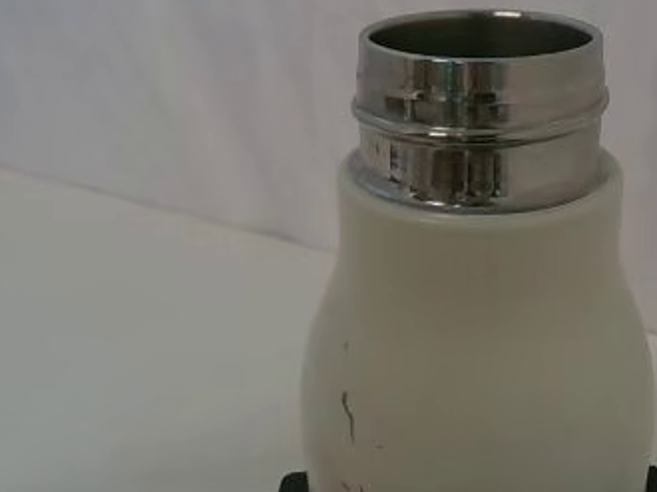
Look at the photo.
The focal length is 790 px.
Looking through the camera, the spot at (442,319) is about 11.6cm away.
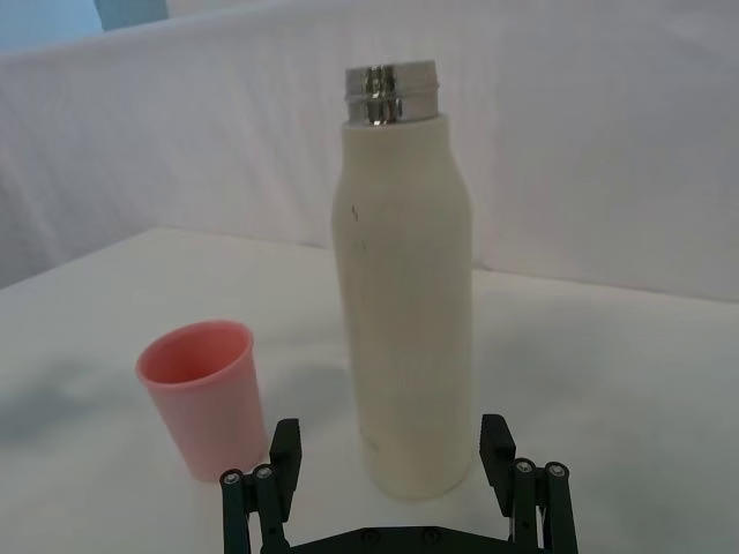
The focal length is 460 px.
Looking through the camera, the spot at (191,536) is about 25.0cm away.
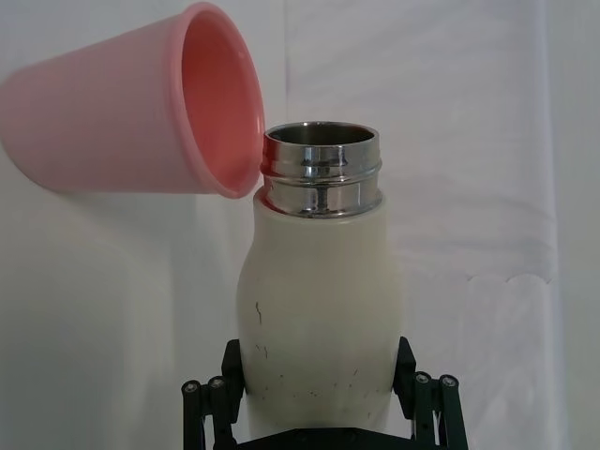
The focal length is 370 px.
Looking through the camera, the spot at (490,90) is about 40.3cm away.
